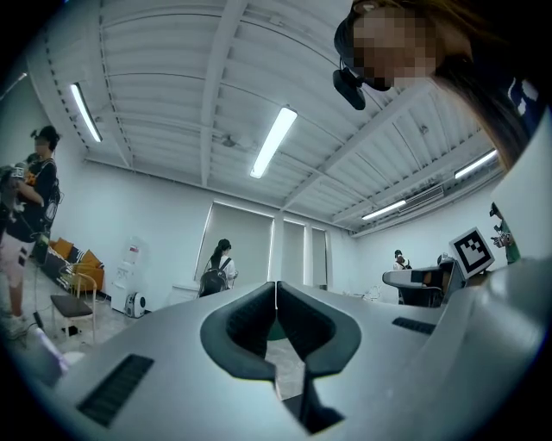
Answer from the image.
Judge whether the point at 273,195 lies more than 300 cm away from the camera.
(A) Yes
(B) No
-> A
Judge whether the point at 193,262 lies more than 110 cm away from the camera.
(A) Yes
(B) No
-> A
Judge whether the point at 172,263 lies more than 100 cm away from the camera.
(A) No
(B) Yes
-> B
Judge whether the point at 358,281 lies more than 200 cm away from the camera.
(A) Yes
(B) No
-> A
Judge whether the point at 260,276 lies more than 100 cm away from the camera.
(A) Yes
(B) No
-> A
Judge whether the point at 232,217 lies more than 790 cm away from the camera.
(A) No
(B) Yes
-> A
